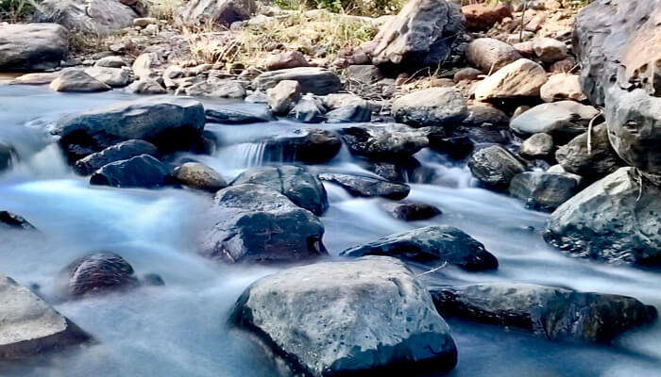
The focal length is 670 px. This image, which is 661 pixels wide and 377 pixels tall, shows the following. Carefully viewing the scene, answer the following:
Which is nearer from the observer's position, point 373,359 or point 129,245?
point 373,359

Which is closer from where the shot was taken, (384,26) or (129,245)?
(129,245)

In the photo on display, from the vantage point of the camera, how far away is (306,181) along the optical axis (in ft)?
14.3

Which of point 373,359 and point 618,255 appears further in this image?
point 618,255

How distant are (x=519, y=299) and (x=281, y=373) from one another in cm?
110

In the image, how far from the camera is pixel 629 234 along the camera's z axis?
145 inches

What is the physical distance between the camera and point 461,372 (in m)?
2.50

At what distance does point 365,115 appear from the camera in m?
6.59

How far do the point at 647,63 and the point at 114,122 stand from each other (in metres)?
3.77

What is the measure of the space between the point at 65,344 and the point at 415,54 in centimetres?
575

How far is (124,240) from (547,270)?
237 centimetres

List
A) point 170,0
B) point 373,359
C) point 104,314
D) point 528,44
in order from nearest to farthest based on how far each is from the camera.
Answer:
point 373,359
point 104,314
point 528,44
point 170,0

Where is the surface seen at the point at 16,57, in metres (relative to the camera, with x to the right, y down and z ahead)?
(-4.17, -1.74, 8.88)

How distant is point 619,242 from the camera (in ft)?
12.1

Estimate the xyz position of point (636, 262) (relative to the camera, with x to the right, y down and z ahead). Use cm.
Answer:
(166, 40, 362)

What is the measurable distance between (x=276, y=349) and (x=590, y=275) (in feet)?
6.37

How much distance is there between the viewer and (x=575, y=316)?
2.79 meters

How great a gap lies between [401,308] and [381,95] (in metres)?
5.20

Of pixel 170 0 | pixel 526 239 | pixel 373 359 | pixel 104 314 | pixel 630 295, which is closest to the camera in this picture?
pixel 373 359

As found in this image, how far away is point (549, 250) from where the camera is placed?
396 cm

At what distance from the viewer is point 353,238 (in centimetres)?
404

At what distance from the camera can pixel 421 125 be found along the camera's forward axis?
623 cm

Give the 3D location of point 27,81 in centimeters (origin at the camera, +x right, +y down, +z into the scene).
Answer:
(-366, -130, 809)
